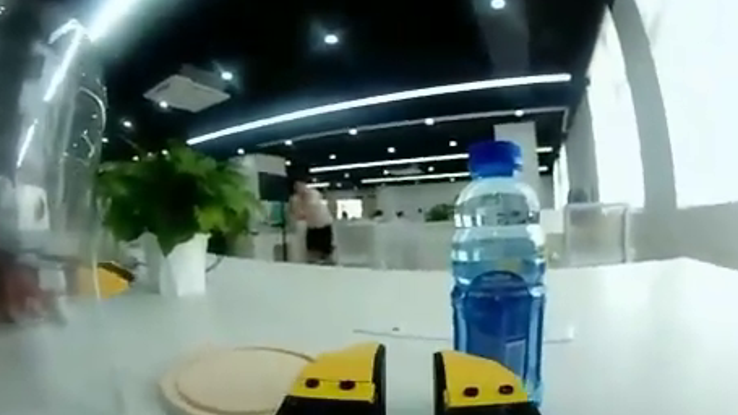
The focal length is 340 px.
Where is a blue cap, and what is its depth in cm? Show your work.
Location: (492, 159)
Opposite edges: (469, 159), (521, 159)
Size in the image = 521 - 469 = 52 px
True size ≈ 3.7 cm
Depth = focal length * true size / size in the image = 340 * 3.7 / 52 = 24.2 cm
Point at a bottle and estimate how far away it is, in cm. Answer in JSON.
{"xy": [500, 237], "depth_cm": 21.1}
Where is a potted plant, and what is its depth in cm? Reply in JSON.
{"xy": [182, 196], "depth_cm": 53.0}
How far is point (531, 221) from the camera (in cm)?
21.8
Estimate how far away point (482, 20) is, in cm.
299.6
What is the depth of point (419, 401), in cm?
24.8
